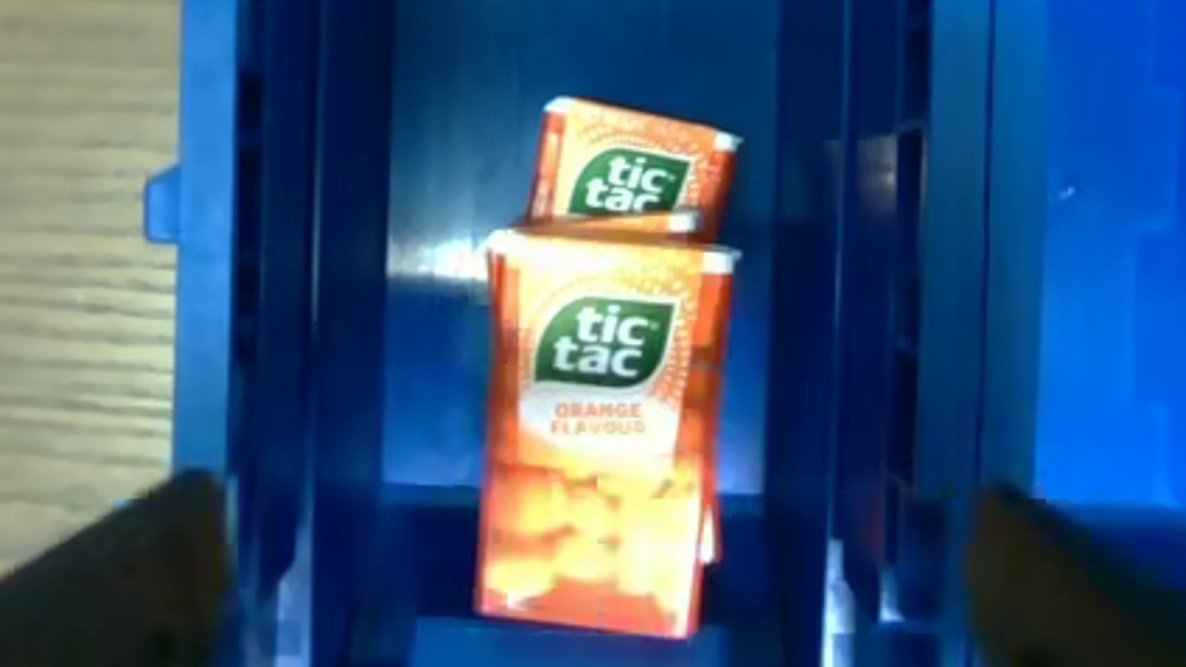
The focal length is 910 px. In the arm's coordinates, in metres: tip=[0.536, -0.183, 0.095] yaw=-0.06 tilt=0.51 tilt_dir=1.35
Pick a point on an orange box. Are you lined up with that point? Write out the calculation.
Orange box: pixel (607, 304)
Where the gripper would land: (572, 430)
Offset right in the picture ≈ 0.005 m
Offset up in the picture ≈ 0.021 m
Picture right, in the arm's axes = (cos(yaw), sin(yaw)) = (cos(-0.06), sin(-0.06)) = (0.998, -0.060)
Picture up, in the arm's axes = (-sin(yaw), cos(yaw)) = (0.060, 0.998)
Move = offset right × picture right + offset up × picture up = 0.005 × (0.998, -0.060) + 0.021 × (0.060, 0.998) = (0.006, 0.021) m
Target = tip + move = (0.536, -0.183) + (0.006, 0.021) = (0.542, -0.162) m
Distance to move = √(0.006² + 0.021²) = 0.022 m
Lined up (within 0.02 m)? 0.022 ≥ 0.02, so no
